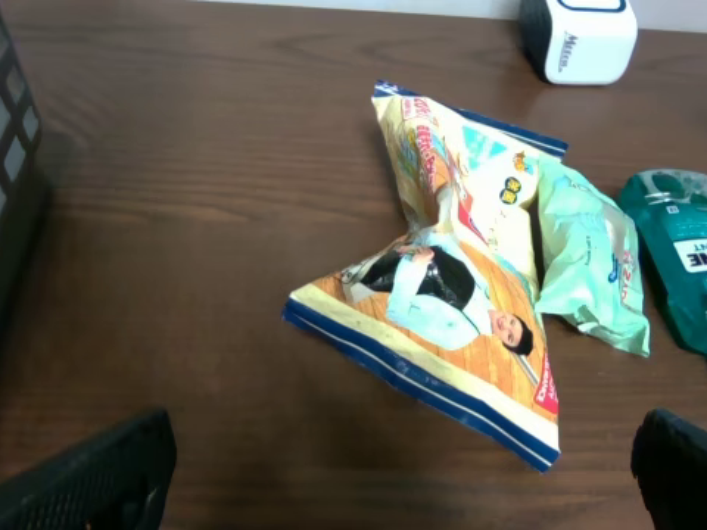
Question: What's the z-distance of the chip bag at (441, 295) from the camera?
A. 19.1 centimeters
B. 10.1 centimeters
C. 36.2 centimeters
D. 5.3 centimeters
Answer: A

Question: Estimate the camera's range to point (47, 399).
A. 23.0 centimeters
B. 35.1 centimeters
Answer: A

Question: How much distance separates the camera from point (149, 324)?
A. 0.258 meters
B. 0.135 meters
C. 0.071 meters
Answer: A

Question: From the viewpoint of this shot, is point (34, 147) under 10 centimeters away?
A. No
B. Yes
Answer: A

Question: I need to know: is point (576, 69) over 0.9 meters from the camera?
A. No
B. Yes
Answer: A

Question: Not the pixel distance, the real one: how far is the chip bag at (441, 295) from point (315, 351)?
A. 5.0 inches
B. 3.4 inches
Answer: B

